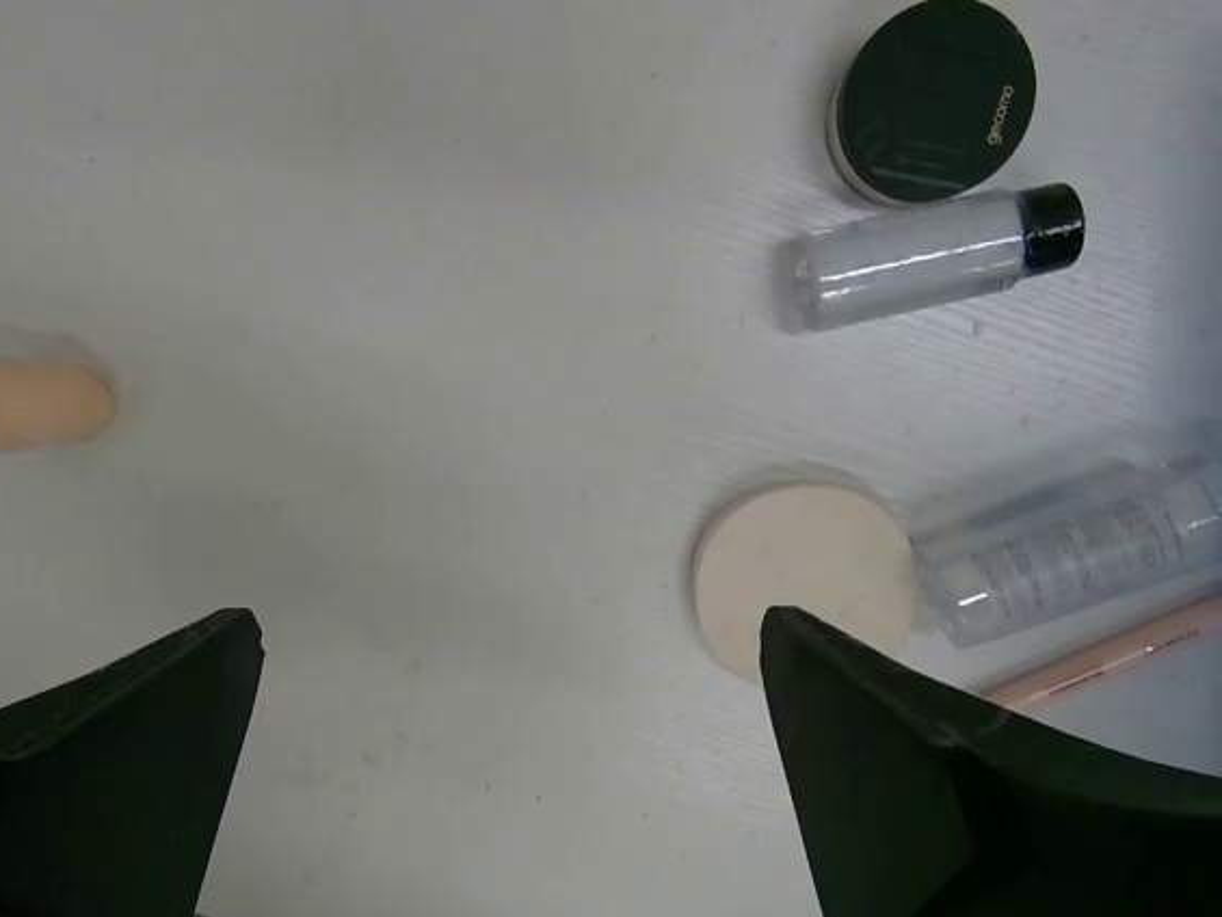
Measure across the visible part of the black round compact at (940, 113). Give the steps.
Actual span: about 6.1 cm
Edges: (868, 41), (997, 170)
Apparent span = sqrt((997 - 868)^2 + (170 - 41)^2) = 182 px
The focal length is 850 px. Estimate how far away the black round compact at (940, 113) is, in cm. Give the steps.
Distance from the camera = focal length * actual span / apparent span = 850 * 6.1 / 182 = 28.5 cm
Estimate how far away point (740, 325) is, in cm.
32.5
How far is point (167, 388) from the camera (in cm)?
35.2
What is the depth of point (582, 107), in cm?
31.2
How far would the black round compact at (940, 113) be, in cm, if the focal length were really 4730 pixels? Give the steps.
Distance from the camera = focal length * actual span / apparent span = 4730 * 6.1 / 182 = 158.5 cm
